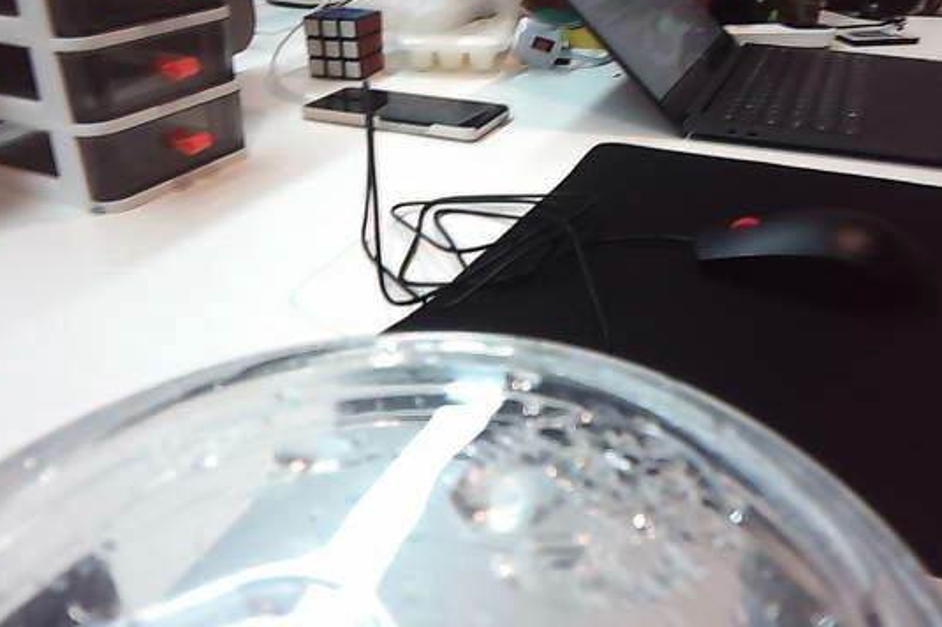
How far is the black mouse from where the fingertips are? Approximately 34.0 cm.
